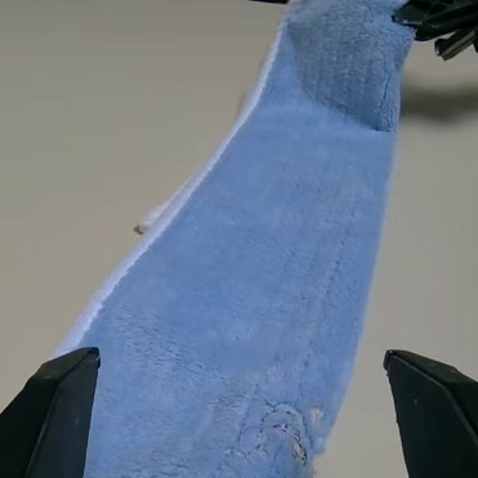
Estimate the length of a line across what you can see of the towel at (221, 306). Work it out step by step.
True size: about 11.3 cm
Edges: (109, 279), (357, 339)
Size in pixels = sqrt((357 - 109)^2 + (339 - 279)^2) = 255 px
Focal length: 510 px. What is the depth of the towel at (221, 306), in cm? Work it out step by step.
Distance = focal length * true size / size in pixels = 510 * 11.3 / 255 = 22.6 cm
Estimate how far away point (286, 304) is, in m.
0.224
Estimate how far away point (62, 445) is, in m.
0.093
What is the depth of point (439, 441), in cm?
9.3
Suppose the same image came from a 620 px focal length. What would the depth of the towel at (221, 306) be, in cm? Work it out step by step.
Distance = focal length * true size / size in pixels = 620 * 11.3 / 255 = 27.5 cm
